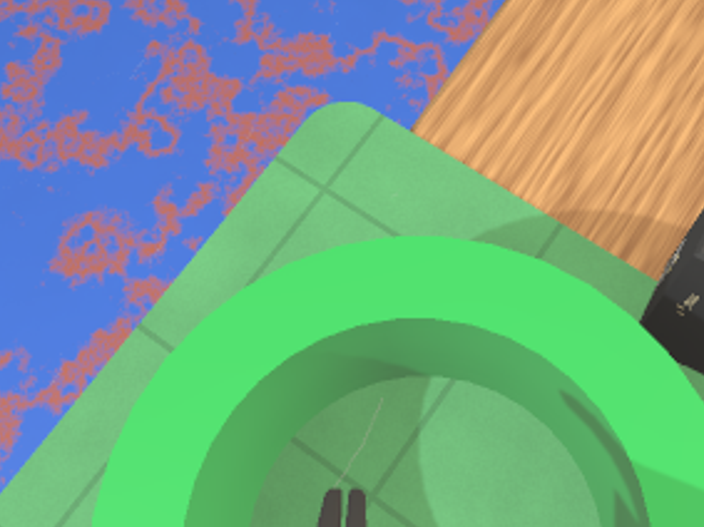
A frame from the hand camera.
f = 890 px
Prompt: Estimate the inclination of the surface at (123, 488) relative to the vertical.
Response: 90 deg

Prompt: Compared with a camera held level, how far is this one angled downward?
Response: 70 deg

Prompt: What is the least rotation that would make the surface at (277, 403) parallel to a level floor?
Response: 90 deg

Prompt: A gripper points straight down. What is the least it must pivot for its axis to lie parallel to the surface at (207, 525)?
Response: 0 deg

